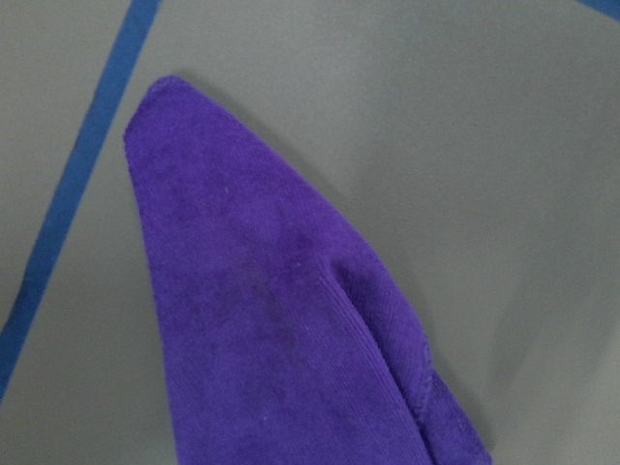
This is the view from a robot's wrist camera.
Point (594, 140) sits 16.8 cm from the camera.
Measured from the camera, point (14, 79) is 16.4 cm away.
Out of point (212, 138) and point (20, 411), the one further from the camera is point (20, 411).
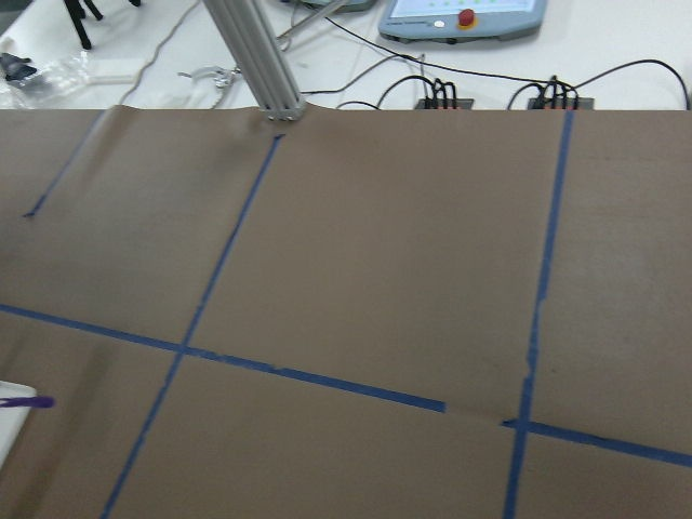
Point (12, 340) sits 69.1 cm from the camera.
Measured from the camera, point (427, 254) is 58.2 cm away.
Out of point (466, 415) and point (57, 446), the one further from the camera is point (57, 446).
